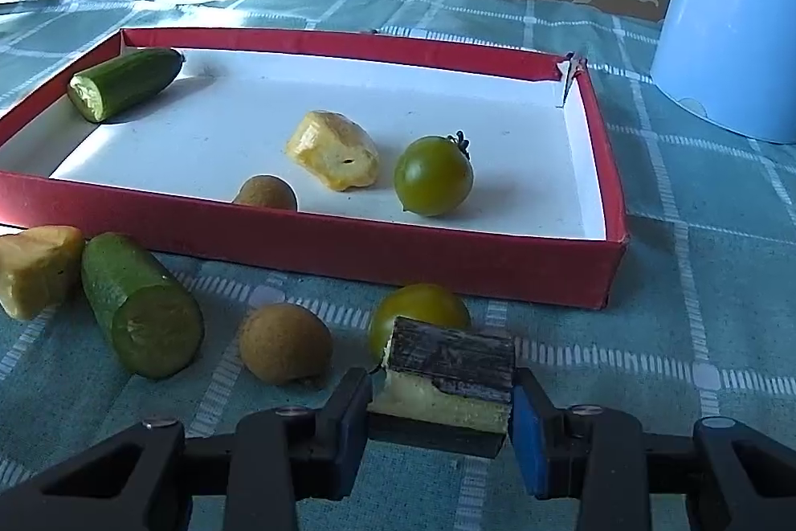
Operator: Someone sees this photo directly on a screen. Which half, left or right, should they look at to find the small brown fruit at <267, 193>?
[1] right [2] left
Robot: [2] left
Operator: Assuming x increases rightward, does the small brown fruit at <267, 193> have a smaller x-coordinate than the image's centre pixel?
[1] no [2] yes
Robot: [2] yes
